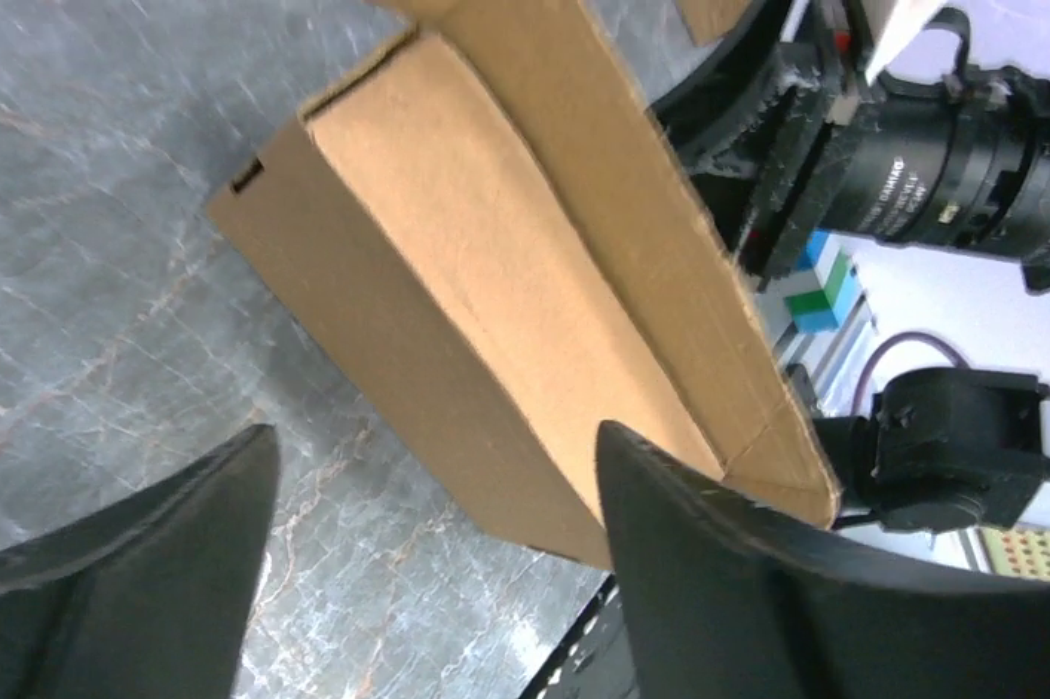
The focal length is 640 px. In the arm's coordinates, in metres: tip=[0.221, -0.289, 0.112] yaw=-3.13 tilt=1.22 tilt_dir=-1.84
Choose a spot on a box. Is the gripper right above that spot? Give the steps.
Box: pixel (539, 207)
Where the gripper would land: (263, 466)
Offset right in the image: about 0.041 m
Offset up in the image: about 0.072 m
Image right, in the arm's axes = (cos(yaw), sin(yaw)) = (cos(-3.13), sin(-3.13)) = (-1.000, -0.012)
Image up, in the arm's axes = (-sin(yaw), cos(yaw)) = (0.012, -1.000)
Move = offset right * image right + offset up * image up = 0.041 * (-1.000, -0.012) + 0.072 * (0.012, -1.000) = (-0.040, -0.072) m
Target = tip + move = (0.221, -0.289) + (-0.040, -0.072) = (0.181, -0.361) m
Distance to move = sqrt((-0.040)^2 + (-0.072)^2) = 0.082 m
Lined up (within 0.02 m)? 0.082 >= 0.02, so no
